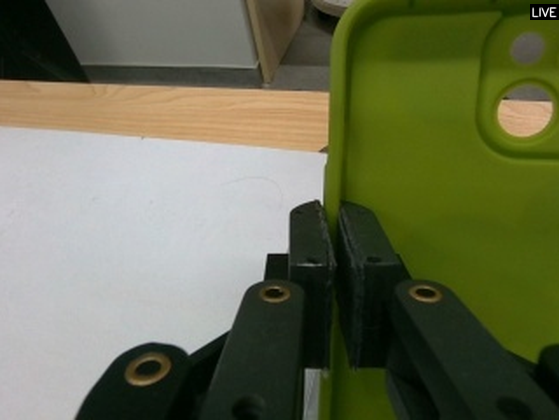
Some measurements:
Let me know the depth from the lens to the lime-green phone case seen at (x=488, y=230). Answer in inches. 3.8 inches
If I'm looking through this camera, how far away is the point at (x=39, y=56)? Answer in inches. 50.8 inches
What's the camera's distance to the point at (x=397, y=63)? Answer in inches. 3.7 inches
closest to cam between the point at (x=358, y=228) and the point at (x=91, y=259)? the point at (x=358, y=228)
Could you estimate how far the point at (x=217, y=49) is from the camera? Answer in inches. 54.7 inches
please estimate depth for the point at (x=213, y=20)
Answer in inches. 51.2 inches
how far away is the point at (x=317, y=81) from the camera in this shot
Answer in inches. 56.5 inches
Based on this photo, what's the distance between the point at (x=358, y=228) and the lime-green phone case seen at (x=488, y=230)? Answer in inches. 1.5 inches
